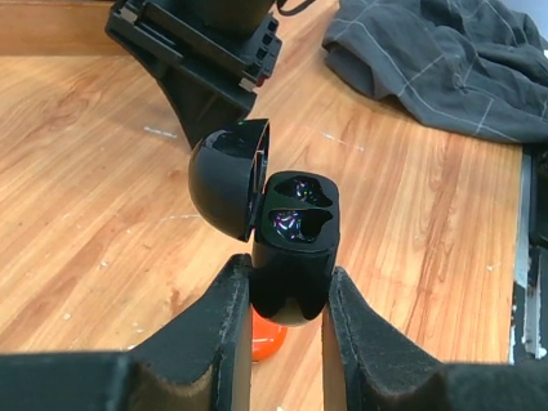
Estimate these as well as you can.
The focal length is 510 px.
From where the camera sits, does point <206, 25> lie nearer than point <543, 227>?
[A] No [B] Yes
-> [B] Yes
Give an estimate of the distance between point <206, 25> and point <504, 135>.
[A] 0.565 metres [B] 0.327 metres
-> [B] 0.327 metres
Compare the depth of point <17, 260> and point <145, 354>; which is closer to the camera?
[A] point <17, 260> [B] point <145, 354>
-> [B] point <145, 354>
Estimate depth: point <228, 8>.
[A] 0.494 metres [B] 0.294 metres
-> [B] 0.294 metres
